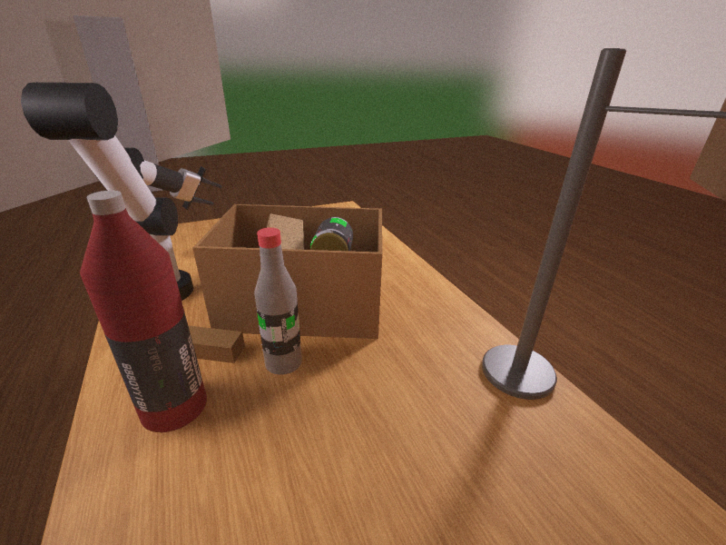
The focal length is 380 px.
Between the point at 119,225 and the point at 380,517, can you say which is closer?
the point at 119,225

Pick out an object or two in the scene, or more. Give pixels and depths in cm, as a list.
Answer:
- bottle (277, 307): 53.7 cm
- jar (333, 235): 62.6 cm
- box (217, 343): 61.1 cm

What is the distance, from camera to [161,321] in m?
0.438

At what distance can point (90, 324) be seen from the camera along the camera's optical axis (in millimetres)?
1806

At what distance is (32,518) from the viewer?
106.2cm

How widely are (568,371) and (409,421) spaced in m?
1.346

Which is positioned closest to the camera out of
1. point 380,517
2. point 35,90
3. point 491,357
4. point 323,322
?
point 380,517

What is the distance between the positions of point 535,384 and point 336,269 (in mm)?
351

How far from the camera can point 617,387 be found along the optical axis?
1.522m

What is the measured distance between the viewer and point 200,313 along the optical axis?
2.413ft

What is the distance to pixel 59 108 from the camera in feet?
1.574

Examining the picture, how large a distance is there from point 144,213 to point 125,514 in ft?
1.508

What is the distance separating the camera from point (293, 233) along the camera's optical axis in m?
0.706

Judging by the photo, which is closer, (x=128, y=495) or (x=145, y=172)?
(x=128, y=495)

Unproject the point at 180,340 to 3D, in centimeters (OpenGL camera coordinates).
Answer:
(-22.5, -8.3, -46.9)

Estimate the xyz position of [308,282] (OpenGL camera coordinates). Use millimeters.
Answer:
(-90, -16, -626)

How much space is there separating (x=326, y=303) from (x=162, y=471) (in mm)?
319

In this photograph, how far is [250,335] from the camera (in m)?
0.682
